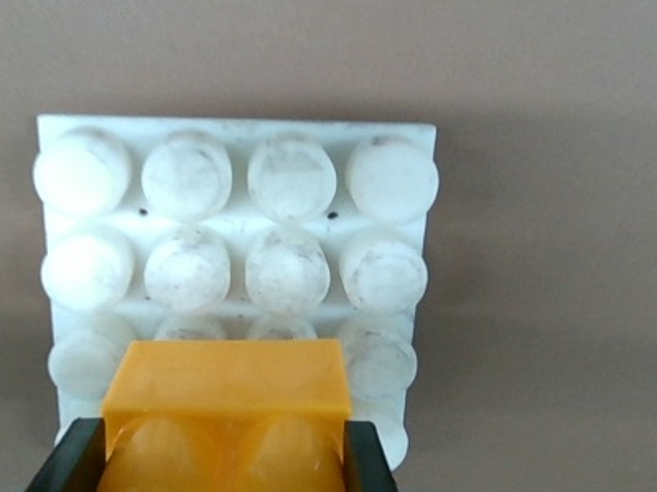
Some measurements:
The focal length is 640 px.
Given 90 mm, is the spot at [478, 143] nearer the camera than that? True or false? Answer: False.
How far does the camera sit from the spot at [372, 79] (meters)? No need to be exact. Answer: Its depth is about 0.21 m.
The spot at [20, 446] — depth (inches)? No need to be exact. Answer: It's about 9 in away.
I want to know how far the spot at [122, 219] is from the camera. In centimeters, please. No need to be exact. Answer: Roughly 21 cm.
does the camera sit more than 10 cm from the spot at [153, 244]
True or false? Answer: True.
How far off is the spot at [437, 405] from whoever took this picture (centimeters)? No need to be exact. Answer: 26 cm.
